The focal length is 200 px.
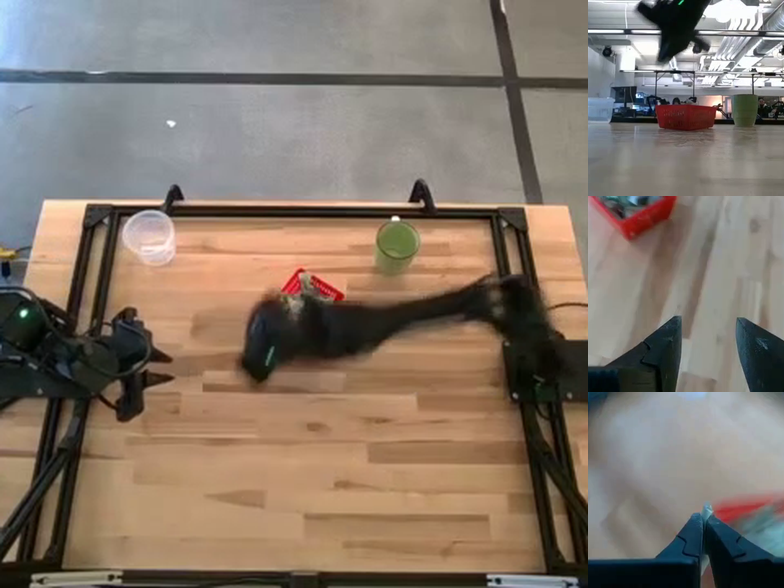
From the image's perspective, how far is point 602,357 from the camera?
0.251 m

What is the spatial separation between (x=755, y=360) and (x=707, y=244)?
0.269 m

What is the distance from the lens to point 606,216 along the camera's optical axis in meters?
0.312

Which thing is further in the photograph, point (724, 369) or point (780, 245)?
point (780, 245)

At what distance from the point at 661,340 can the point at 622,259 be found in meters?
0.255

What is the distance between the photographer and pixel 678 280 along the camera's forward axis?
300mm

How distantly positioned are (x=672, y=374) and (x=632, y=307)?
20.3 centimetres

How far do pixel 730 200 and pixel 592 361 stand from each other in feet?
1.152

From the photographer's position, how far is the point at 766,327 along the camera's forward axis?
27.9 centimetres

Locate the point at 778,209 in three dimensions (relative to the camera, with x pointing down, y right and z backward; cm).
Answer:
(-16.1, 17.7, -37.5)

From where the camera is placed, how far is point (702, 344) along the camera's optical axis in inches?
10.43

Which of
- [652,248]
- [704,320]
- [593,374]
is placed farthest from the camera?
[652,248]

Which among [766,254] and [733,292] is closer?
[733,292]

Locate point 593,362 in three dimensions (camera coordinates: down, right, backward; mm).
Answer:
(84, -112, -248)

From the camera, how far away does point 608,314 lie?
0.897 feet

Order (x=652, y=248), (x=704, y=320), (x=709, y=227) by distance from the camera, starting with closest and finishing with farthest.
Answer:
1. (x=704, y=320)
2. (x=652, y=248)
3. (x=709, y=227)

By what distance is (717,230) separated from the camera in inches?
13.51

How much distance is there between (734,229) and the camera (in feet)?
1.138

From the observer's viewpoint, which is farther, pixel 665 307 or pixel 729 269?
pixel 729 269

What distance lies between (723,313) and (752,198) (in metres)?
0.244

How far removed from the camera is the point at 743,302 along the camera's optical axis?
0.292 meters

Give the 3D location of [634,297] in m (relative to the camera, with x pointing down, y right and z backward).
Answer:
(0.004, -0.071, -0.286)
